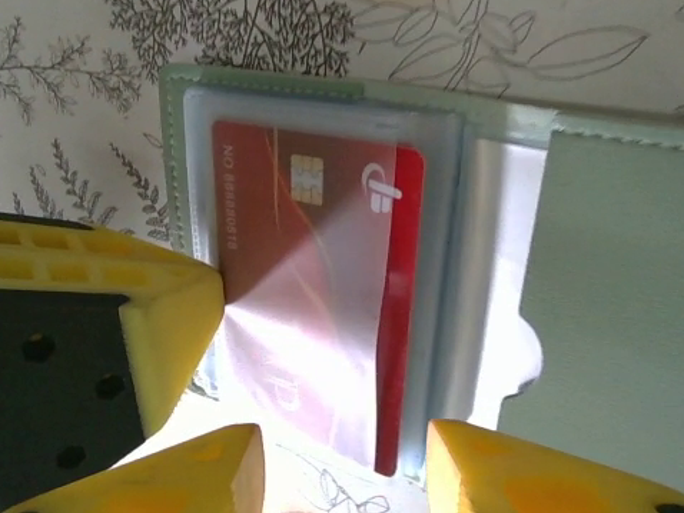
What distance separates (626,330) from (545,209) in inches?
1.12

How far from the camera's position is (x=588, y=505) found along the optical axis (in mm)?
67

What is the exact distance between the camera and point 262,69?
0.139 metres

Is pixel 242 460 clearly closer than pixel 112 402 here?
Yes

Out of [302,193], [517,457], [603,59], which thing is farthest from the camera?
[302,193]

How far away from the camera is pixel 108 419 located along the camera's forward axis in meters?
0.119

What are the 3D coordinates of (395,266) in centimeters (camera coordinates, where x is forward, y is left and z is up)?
(12.4, -1.2, -0.2)

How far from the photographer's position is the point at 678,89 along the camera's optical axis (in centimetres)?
9.9

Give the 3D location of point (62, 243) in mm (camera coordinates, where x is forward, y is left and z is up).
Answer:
(135, 68, 3)

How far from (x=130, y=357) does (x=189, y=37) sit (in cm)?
8.6

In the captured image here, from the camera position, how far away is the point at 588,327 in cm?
11.3

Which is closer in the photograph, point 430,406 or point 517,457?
point 517,457

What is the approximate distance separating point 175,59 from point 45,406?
0.095 m

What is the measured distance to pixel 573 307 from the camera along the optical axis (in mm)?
114

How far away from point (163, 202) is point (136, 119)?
0.026m

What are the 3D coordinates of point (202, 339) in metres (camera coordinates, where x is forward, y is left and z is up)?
(0.140, 0.035, -0.021)

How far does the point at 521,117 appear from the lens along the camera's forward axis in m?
0.112

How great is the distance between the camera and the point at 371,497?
0.555 feet

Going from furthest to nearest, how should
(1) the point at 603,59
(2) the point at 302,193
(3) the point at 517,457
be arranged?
1. (2) the point at 302,193
2. (1) the point at 603,59
3. (3) the point at 517,457

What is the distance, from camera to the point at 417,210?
0.386 feet
